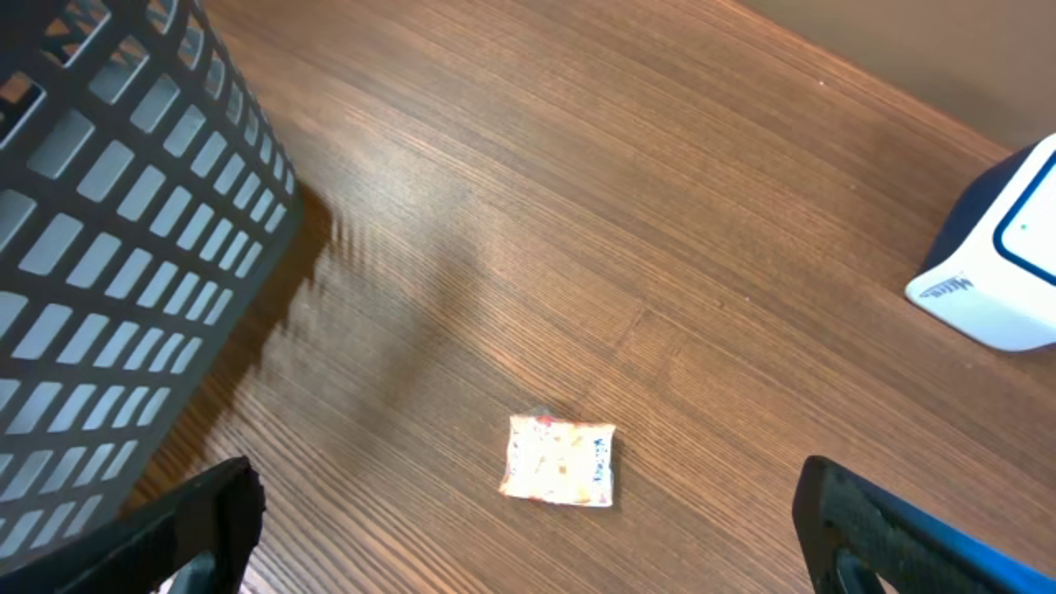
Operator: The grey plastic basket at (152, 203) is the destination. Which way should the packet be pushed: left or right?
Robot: left
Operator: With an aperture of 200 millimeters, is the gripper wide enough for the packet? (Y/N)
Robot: Y
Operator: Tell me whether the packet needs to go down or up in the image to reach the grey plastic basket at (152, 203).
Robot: up
